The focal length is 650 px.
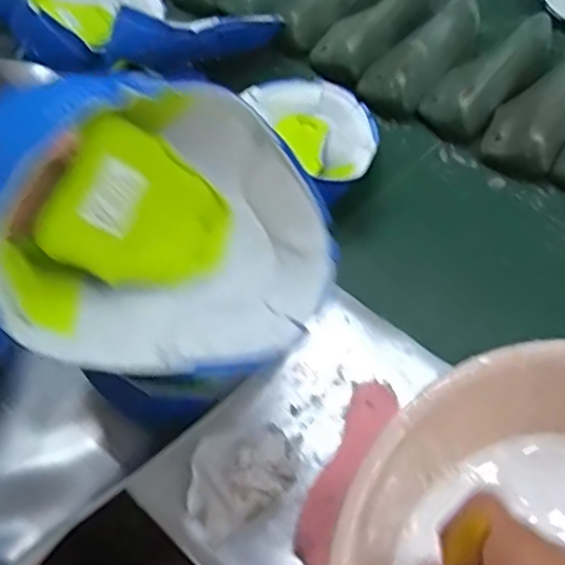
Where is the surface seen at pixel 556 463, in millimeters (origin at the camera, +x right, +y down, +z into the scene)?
(201, 133, 473)

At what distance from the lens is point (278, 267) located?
1.353 feet

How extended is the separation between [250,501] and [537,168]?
1.533 feet

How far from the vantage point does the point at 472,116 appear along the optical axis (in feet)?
2.450

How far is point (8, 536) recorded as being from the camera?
1.743 ft

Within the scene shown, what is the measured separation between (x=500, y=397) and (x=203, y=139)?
26.5cm

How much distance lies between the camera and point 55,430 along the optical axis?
572 millimetres

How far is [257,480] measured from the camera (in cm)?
51.4

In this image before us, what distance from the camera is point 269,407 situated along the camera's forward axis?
1.848 ft

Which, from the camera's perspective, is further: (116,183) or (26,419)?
(26,419)

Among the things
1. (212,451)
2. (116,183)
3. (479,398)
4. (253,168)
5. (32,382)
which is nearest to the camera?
(116,183)

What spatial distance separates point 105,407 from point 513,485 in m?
0.351

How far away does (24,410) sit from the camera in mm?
579

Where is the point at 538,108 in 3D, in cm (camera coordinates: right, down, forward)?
(29.0, -19.8, 70.7)

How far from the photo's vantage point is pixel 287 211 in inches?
16.06

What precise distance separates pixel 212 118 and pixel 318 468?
30.1 centimetres

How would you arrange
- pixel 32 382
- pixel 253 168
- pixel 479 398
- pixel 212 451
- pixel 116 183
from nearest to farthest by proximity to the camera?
pixel 116 183
pixel 253 168
pixel 479 398
pixel 212 451
pixel 32 382

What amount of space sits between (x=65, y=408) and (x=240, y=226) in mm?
273

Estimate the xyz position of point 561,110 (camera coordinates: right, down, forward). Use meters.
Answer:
(0.310, -0.191, 0.691)

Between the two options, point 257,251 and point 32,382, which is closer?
point 257,251

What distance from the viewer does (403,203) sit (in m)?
0.715

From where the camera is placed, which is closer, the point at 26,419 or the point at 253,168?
the point at 253,168

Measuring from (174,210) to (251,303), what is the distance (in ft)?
0.253
